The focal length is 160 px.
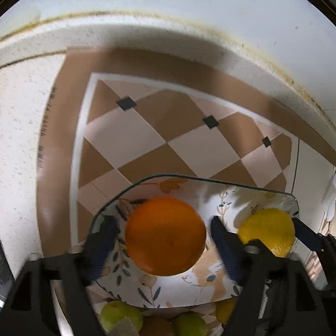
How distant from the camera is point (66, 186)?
128mm

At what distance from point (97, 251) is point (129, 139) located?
97 mm

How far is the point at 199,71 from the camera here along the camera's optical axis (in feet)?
0.471

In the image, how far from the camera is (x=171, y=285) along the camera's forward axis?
15.1 centimetres

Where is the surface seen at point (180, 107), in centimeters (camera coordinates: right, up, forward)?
(1.2, 5.8, 14.4)

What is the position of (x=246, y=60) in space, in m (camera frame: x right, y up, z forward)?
(0.076, 0.104, 0.114)

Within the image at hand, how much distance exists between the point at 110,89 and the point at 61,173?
9.2 centimetres

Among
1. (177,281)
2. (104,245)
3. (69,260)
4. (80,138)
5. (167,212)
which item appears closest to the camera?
(69,260)

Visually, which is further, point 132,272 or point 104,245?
point 132,272

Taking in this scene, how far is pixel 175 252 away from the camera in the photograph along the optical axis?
94mm

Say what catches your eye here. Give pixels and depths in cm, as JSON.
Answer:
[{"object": "checkered mat", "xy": [151, 139], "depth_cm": 14.2}, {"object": "floral rectangular plate", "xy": [187, 189], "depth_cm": 13.1}, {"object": "orange", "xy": [165, 236], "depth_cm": 9.5}]

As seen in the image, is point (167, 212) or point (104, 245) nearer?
point (104, 245)

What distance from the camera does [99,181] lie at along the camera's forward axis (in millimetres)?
135

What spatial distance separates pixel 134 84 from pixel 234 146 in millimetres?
120

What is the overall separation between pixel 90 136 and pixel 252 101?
18.2 cm

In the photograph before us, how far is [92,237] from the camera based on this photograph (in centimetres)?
8.2

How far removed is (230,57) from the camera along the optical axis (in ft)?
0.385

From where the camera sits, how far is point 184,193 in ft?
0.437
